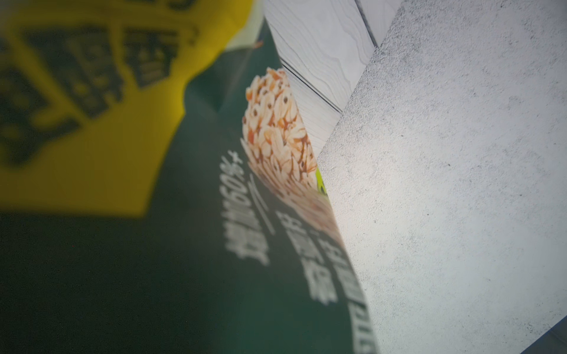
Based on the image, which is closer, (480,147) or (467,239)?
(480,147)

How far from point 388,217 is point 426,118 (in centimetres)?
21.4

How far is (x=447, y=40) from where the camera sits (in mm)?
361

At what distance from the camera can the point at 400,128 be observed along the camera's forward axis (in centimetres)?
42.2

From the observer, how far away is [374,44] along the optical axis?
1.285 feet

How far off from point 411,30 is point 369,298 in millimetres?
581

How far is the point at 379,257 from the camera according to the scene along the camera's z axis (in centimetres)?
50.2

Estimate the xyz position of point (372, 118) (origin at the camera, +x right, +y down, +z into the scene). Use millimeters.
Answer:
(200, -136, 431)

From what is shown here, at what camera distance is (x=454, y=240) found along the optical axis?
450mm

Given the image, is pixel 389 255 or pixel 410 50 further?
pixel 389 255

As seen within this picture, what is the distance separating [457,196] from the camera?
42.6cm

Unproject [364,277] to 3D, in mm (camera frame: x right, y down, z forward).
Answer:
(223, 227, 526)

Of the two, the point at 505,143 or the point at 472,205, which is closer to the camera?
the point at 505,143

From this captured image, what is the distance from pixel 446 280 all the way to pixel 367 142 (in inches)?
14.34

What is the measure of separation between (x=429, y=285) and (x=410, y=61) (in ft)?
1.57

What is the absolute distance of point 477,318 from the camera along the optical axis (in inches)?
18.82

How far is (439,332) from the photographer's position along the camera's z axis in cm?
51.1
